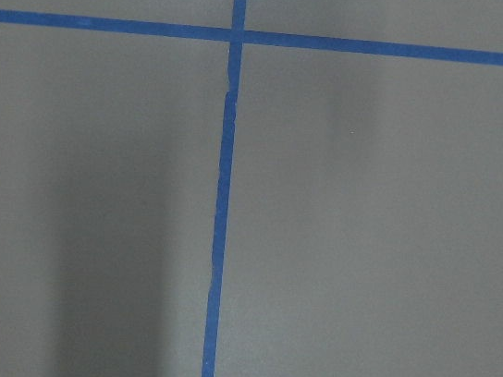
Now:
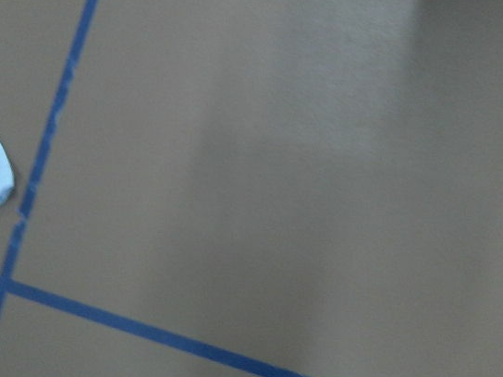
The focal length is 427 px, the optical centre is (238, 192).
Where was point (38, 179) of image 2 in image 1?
out of view
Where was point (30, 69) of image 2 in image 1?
out of view
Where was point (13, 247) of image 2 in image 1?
out of view
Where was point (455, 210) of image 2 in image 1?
out of view
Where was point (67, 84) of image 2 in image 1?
out of view
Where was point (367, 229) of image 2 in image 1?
out of view
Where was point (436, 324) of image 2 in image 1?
out of view
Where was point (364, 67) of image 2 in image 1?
out of view
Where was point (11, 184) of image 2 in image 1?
out of view
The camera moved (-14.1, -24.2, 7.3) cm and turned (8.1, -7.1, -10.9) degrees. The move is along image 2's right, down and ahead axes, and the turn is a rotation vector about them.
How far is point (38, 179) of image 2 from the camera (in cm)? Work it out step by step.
Same point in image 1: out of view, so can't triangulate
Depth ~ 33.7 cm
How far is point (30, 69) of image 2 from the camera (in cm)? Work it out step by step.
Same point in image 1: out of view, so can't triangulate
Depth ~ 34.8 cm
